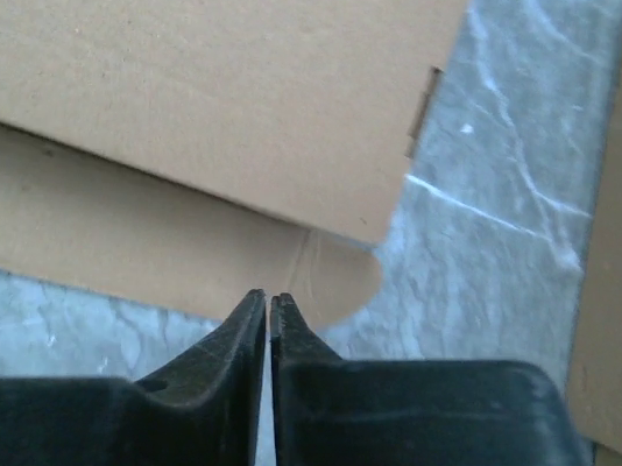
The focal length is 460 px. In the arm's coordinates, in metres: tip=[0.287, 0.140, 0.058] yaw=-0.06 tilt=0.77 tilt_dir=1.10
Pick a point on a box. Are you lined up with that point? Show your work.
Box: at (263, 90)
Where the gripper would land if lowered straight down: (239, 265)
Gap right in the image ≈ -0.007 m, after correcting for the viewing angle (in raw pixels, the point is right of the landing spot)
Gap up in the image ≈ 0.064 m
Image right, in the arm's axes = (cos(yaw), sin(yaw)) = (cos(-0.06), sin(-0.06)) = (0.998, -0.060)
Image up, in the arm's axes = (-sin(yaw), cos(yaw)) = (0.060, 0.998)
Move = gap right × image right + gap up × image up = -0.007 × (0.998, -0.060) + 0.064 × (0.060, 0.998) = (-0.003, 0.064) m
Goal = tip + move = (0.287, 0.140) + (-0.003, 0.064) = (0.284, 0.204) m
Length of the move = √((-0.003)² + 0.064²) = 0.064 m
Lined up (within 0.02 m)? 0.064 ≥ 0.02, so no
